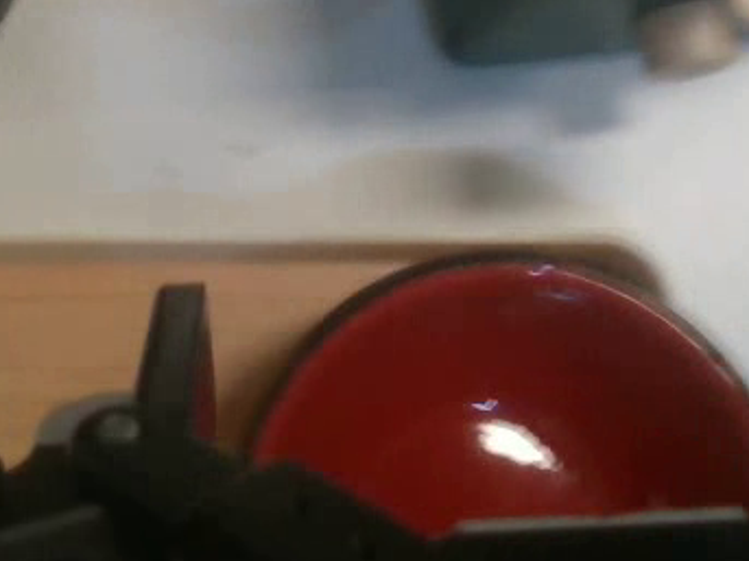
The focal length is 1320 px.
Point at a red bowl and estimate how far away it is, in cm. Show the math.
Location: (527, 402)
Edges: (262, 405), (740, 381)
Span in the image = sqrt((740 - 262)^2 + (405 - 381)^2) = 479 px
Physical span: about 13.4 cm
Depth = focal length * physical span / span in the image = 1320 * 13.4 / 479 = 36.9 cm
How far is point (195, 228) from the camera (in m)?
0.427
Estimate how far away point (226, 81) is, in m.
0.441
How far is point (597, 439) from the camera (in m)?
0.400
